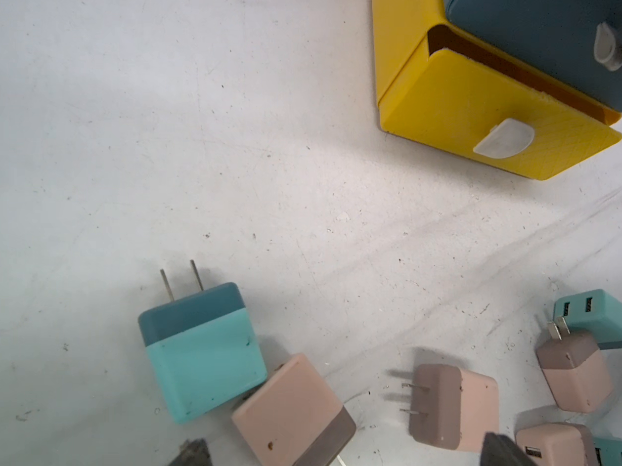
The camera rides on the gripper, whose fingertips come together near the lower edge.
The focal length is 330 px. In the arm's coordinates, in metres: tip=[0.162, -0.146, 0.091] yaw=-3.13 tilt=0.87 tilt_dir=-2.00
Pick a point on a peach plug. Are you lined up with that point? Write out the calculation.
Peach plug: at (292, 426)
Where the gripper would land if it went straight down: (278, 422)
Offset right in the picture ≈ 0.007 m
Offset up in the picture ≈ -0.002 m
Picture right, in the arm's axes = (cos(yaw), sin(yaw)) = (cos(-3.13), sin(-3.13)) = (-1.000, -0.012)
Picture up, in the arm's axes = (-sin(yaw), cos(yaw)) = (0.012, -1.000)
Move = offset right × picture right + offset up × picture up = 0.007 × (-1.000, -0.012) + (-0.002) × (0.012, -1.000) = (-0.007, 0.002) m
Goal = tip + move = (0.162, -0.146) + (-0.007, 0.002) = (0.155, -0.144) m
Length of the move = √((-0.007)² + 0.002²) = 0.007 m
Lined up (within 0.02 m)? 0.007 < 0.02, so yes
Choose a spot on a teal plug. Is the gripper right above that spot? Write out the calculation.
Teal plug: at (202, 348)
Where the gripper would land if it went straight down: (278, 422)
Offset right in the picture ≈ -0.034 m
Offset up in the picture ≈ 0.028 m
Picture right, in the arm's axes = (cos(yaw), sin(yaw)) = (cos(-3.13), sin(-3.13)) = (-1.000, -0.012)
Picture up, in the arm's axes = (-sin(yaw), cos(yaw)) = (0.012, -1.000)
Move = offset right × picture right + offset up × picture up = -0.034 × (-1.000, -0.012) + 0.028 × (0.012, -1.000) = (0.034, -0.028) m
Goal = tip + move = (0.162, -0.146) + (0.034, -0.028) = (0.196, -0.174) m
Length of the move = √(0.034² + (-0.028)²) = 0.044 m
Lined up (within 0.02 m)? 0.044 ≥ 0.02, so no
